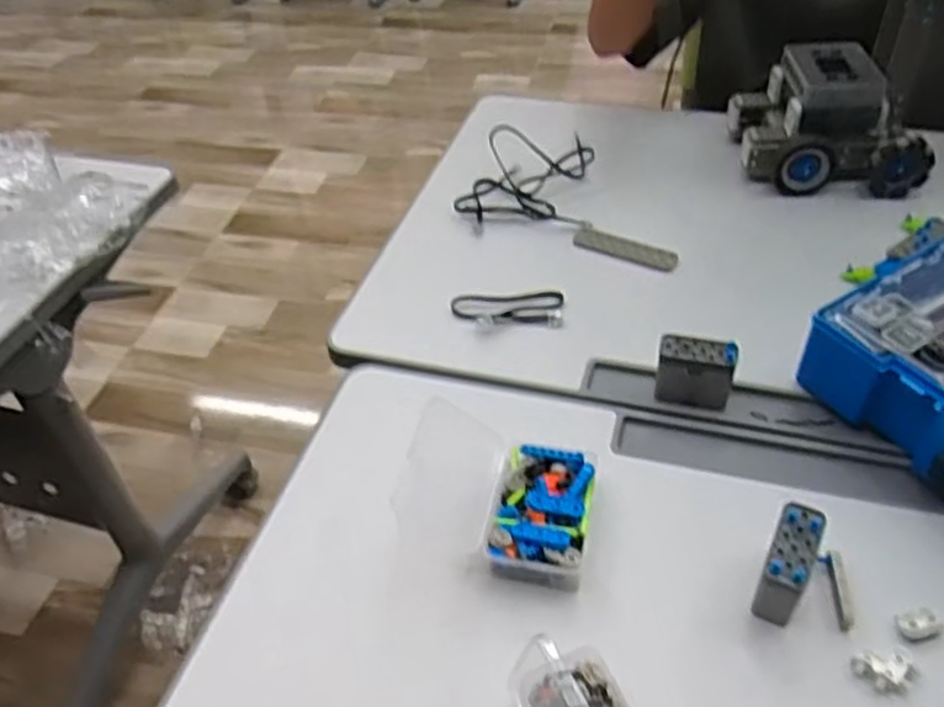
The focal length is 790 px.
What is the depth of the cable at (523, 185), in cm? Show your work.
Edges: (453, 208), (594, 151)
Real size ~ 15.8 cm
Apparent size = sqrt((594 - 453)**2 + (208 - 151)**2) = 152 px
Distance from the camera = focal length * real size / apparent size = 790 * 15.8 / 152 = 82.1 cm
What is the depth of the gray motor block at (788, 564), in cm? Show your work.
Edges: (809, 506), (769, 622)
Real size ~ 7.4 cm
Apparent size = sqrt((809 - 769)**2 + (622 - 506)**2) = 123 px
Distance from the camera = focal length * real size / apparent size = 790 * 7.4 / 123 = 47.5 cm
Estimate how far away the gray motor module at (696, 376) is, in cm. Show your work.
Edges: (656, 367), (733, 377)
Real size ~ 5.9 cm
Apparent size = sqrt((733 - 656)**2 + (377 - 367)**2) = 78 px
Distance from the camera = focal length * real size / apparent size = 790 * 5.9 / 78 = 59.8 cm
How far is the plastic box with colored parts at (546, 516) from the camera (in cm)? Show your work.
Edges: (553, 447), (527, 578)
Real size ~ 8.9 cm
Apparent size = sqrt((553 - 527)**2 + (578 - 447)**2) = 134 px
Distance from the camera = focal length * real size / apparent size = 790 * 8.9 / 134 = 52.5 cm
